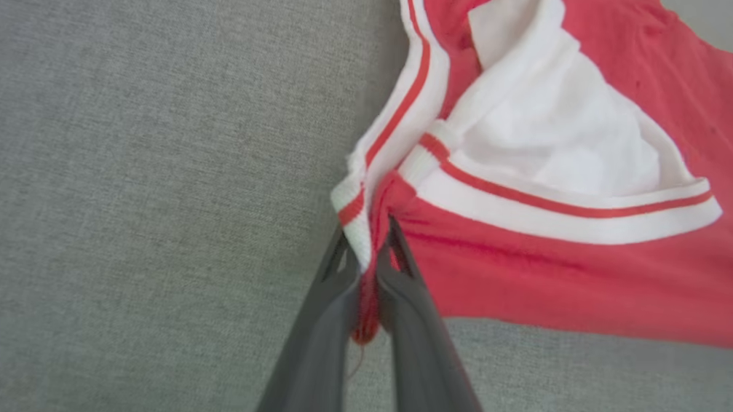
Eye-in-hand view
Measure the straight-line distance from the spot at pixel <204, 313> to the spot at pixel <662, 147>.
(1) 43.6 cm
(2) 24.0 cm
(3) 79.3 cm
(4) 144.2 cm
2
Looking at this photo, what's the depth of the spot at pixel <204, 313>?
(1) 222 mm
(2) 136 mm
2
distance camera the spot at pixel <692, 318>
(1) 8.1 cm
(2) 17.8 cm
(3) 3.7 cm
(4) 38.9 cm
2
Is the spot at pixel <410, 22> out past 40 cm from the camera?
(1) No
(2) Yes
1
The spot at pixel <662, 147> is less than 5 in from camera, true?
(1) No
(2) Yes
1
